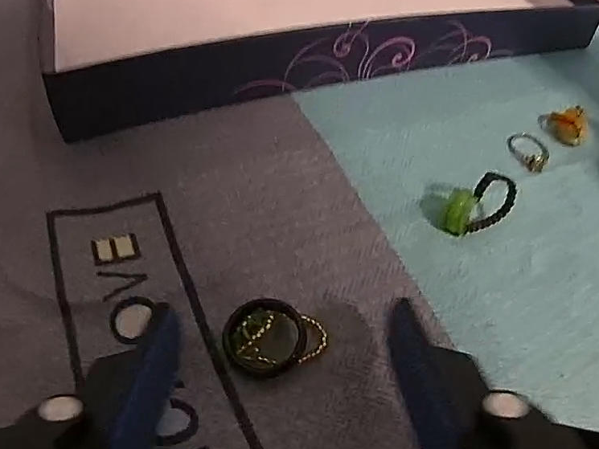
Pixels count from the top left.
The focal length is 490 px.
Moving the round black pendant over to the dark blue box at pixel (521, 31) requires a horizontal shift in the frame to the right.
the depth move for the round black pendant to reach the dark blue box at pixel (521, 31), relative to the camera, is farther
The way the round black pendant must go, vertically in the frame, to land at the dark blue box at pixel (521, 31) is up.
